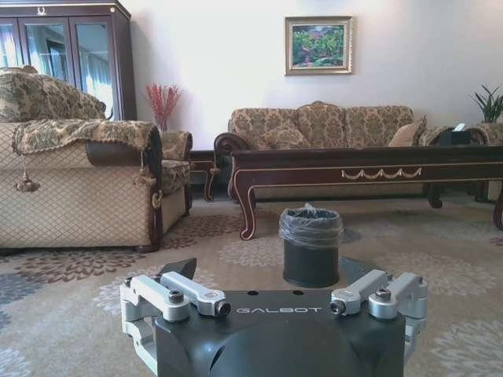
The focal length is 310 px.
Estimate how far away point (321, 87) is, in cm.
370.1
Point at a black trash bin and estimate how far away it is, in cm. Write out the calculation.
Location: (311, 231)
Endpoints: (284, 245), (338, 245)
Apparent size = 338 − 284 = 54 px
Actual size ≈ 20.6 cm
Depth = focal length × actual size / apparent size = 310 × 20.6 / 54 = 118.3 cm
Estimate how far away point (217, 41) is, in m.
3.61
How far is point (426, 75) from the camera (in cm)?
367.7
